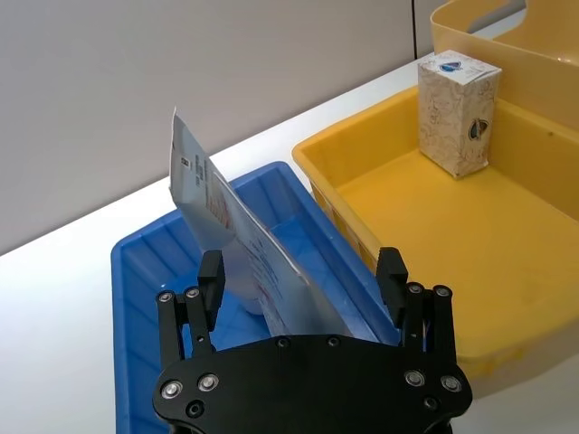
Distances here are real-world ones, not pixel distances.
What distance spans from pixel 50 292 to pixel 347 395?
404 mm

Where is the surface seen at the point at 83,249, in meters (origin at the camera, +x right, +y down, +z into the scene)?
(-0.248, 0.038, 0.428)

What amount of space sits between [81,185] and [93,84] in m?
0.133

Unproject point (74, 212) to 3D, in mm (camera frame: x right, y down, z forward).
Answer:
(-289, -7, 476)

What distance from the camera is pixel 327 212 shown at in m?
0.308

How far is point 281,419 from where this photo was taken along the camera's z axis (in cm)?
9.4

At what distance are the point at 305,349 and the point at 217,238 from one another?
113 millimetres

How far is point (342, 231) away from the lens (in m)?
0.282

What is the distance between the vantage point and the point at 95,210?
0.488 m

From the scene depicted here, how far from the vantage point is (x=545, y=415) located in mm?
213

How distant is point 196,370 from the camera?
10.9 cm

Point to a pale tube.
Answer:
(227, 227)

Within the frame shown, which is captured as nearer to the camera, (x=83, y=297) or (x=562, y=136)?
(x=562, y=136)

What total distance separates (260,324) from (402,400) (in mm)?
207

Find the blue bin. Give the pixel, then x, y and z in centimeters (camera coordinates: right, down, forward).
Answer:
(137, 272), at (-13.8, 5.0, 32.4)

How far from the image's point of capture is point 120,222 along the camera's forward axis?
447 mm

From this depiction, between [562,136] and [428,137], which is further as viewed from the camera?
[428,137]

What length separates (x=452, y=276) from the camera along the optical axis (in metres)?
0.284
